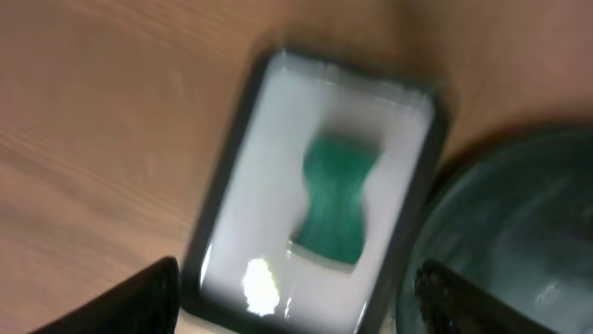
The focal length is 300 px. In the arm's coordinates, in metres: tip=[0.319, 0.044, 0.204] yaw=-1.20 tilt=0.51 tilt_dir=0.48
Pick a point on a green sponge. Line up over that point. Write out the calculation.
Green sponge: pixel (337, 199)
Where the gripper would land: (310, 213)
Error right in the image: about 0.025 m
Error up in the image: about 0.015 m
Image right, in the arm's axes = (cos(yaw), sin(yaw)) = (cos(-1.20), sin(-1.20)) = (0.362, -0.932)
Image up, in the arm's axes = (-sin(yaw), cos(yaw)) = (0.932, 0.362)
Move = error right * image right + error up * image up = 0.025 * (0.362, -0.932) + 0.015 * (0.932, 0.362) = (0.023, -0.018) m
Target = tip + move = (0.319, 0.044) + (0.023, -0.018) = (0.342, 0.026) m
Distance to move = sqrt(0.023^2 + (-0.018)^2) = 0.029 m
Lined up before moving (within 0.02 m)? 0.029 >= 0.02, so no
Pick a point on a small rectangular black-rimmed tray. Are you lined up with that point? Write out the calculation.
Small rectangular black-rimmed tray: pixel (232, 186)
Where the gripper would land: (310, 213)
Error right in the image: about -0.083 m
Error up in the image: about 0.026 m
Image right, in the arm's axes = (cos(yaw), sin(yaw)) = (cos(-1.20), sin(-1.20)) = (0.362, -0.932)
Image up, in the arm's axes = (-sin(yaw), cos(yaw)) = (0.932, 0.362)
Move = error right * image right + error up * image up = -0.083 * (0.362, -0.932) + 0.026 * (0.932, 0.362) = (-0.006, 0.087) m
Target = tip + move = (0.319, 0.044) + (-0.006, 0.087) = (0.313, 0.131) m
Distance to move = sqrt((-0.006)^2 + 0.087^2) = 0.087 m
Lined up (within 0.02 m)? 0.087 >= 0.02, so no
